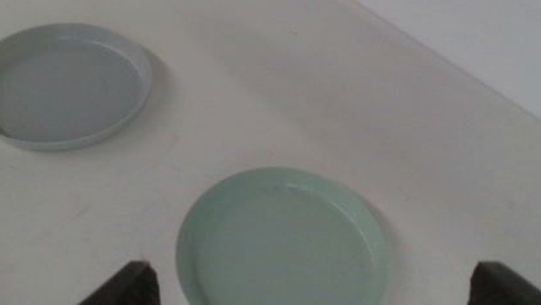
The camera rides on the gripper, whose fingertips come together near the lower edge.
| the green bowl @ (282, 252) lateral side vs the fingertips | Left. |
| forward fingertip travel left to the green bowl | 0.363 metres. |
